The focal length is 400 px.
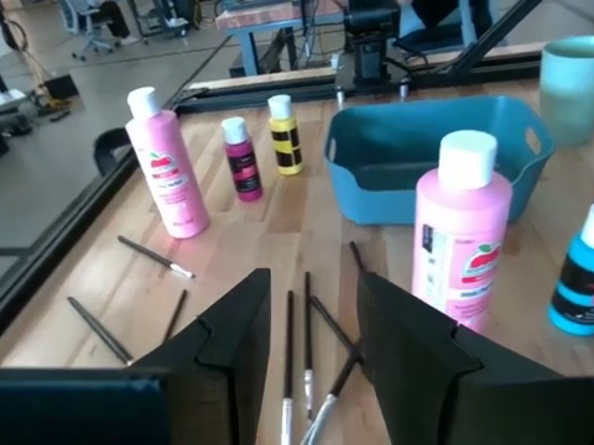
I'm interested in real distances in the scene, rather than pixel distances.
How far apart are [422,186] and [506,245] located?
191mm

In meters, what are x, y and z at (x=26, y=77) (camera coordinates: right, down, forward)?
(-2.960, -1.592, 4.229)

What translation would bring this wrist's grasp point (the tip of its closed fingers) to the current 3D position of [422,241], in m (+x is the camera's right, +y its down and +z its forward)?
(0.069, -0.009, 0.132)

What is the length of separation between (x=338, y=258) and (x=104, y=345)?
22.7 cm

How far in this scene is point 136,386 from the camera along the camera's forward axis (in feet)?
0.110

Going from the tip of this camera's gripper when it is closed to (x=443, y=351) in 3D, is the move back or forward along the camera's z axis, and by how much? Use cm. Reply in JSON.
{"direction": "back", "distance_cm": 4.5}

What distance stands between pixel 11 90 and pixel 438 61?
432.8cm

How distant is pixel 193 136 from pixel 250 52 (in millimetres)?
1109

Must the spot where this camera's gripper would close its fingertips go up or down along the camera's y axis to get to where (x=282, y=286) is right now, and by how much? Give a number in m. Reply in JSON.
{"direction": "down", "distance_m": 0.039}

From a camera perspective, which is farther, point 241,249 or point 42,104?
point 42,104

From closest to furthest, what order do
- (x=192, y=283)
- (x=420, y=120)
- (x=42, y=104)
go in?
(x=192, y=283) < (x=420, y=120) < (x=42, y=104)

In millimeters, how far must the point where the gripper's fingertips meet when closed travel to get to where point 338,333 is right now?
221

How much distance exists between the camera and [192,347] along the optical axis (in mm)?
63

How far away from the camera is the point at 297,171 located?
1.736ft

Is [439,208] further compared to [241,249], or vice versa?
[241,249]

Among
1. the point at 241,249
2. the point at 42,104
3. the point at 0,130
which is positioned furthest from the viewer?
the point at 42,104

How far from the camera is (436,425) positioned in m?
0.065

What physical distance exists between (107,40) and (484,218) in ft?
19.838

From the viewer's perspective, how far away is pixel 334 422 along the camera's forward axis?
0.869ft

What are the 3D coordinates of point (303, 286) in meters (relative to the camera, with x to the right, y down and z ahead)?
(0.006, 0.059, 0.368)

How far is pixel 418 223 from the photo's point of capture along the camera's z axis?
9.52 inches

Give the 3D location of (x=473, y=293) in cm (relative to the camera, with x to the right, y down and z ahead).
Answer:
(10.8, 4.4, 24.9)

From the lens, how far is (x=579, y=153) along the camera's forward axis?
475 millimetres

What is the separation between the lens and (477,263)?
0.233 meters

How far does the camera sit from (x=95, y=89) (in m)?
4.122

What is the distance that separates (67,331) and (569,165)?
55.5 cm

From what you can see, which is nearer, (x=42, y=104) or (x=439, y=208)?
(x=439, y=208)
